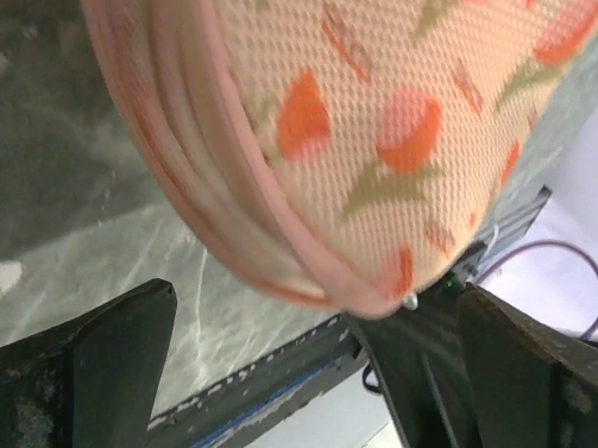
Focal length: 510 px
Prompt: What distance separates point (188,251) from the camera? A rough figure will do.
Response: About 0.20 m

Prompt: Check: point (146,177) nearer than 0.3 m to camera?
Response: Yes

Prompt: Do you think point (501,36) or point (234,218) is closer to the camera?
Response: Point (234,218)

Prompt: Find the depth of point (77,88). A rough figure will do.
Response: About 0.13 m

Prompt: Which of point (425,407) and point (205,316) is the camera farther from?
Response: Point (205,316)

